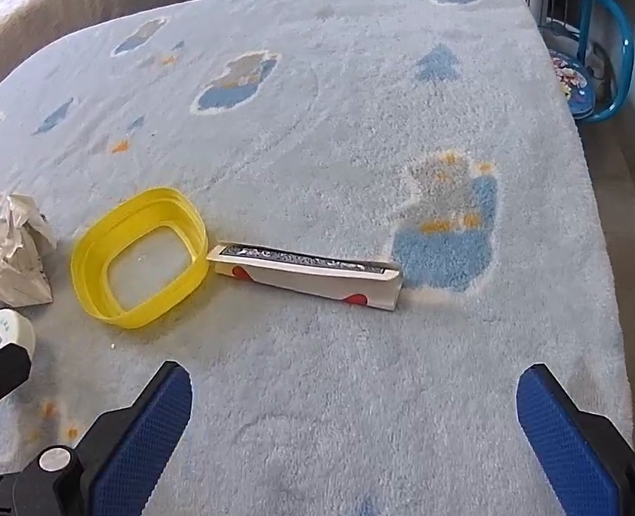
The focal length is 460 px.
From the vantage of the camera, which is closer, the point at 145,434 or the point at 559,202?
the point at 145,434

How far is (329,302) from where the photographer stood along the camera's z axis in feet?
0.61

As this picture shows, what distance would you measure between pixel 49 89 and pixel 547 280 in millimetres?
514

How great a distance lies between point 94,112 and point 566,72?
774 millimetres

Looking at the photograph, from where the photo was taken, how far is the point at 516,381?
148 mm

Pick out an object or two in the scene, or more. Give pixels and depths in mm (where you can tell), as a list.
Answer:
- crumpled paper ball (0,257): 202 mm
- flat carton (307,277): 182 mm
- yellow plastic ring (140,257)

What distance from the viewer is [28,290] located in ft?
0.68

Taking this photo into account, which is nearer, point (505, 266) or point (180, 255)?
point (505, 266)

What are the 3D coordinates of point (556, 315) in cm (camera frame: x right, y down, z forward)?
(9.3, 2.3, 15.9)

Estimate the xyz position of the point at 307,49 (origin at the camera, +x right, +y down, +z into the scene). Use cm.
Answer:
(-1.0, -16.2, 33.0)

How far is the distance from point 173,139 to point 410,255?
0.605 feet

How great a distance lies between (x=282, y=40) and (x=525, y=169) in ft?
0.79

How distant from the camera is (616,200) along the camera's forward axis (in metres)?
0.73

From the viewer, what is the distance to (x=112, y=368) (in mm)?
188

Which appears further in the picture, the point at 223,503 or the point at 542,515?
the point at 223,503

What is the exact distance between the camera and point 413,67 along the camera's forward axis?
0.29 meters

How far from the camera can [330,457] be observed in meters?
0.15

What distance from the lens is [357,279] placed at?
0.18 m
